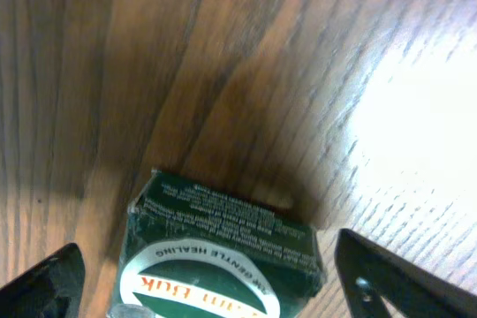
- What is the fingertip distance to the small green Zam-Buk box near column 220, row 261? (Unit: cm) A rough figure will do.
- 1 centimeter.
